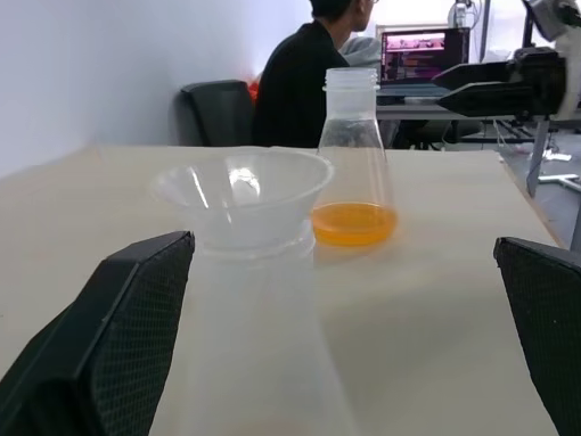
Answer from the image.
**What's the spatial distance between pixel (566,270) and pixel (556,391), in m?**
0.021 m

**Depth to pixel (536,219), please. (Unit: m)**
0.478 m

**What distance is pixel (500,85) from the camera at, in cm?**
35.4 cm

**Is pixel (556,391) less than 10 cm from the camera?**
Yes

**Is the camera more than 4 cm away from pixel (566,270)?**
Yes

